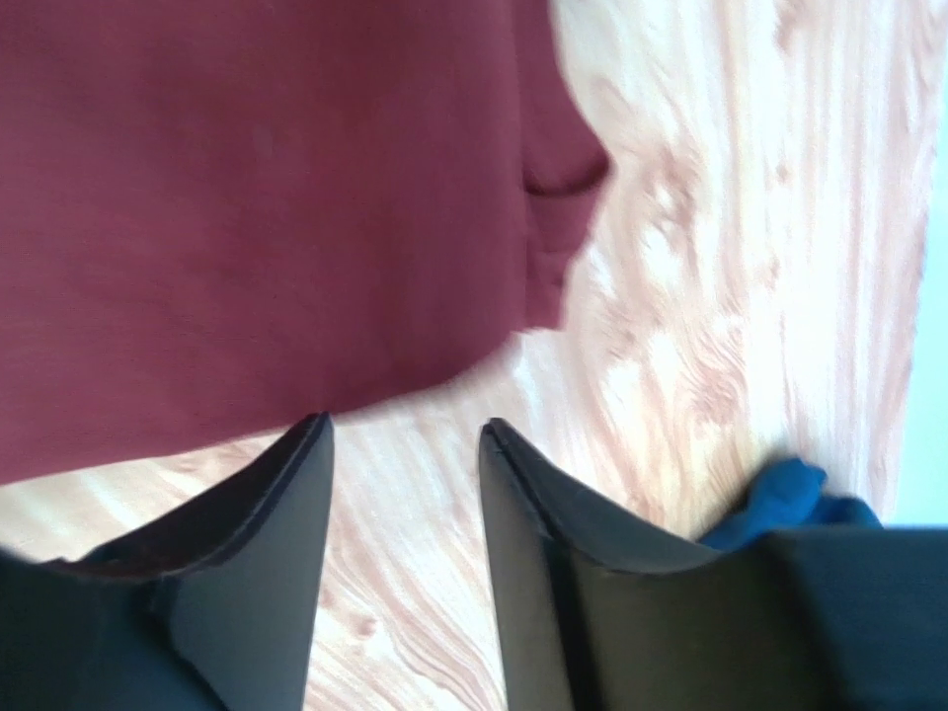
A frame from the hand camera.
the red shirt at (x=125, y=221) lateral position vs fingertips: 0.065 m left
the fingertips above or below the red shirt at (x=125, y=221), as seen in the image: below
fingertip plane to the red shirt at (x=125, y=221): 0.036 m
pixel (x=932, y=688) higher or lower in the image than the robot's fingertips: lower
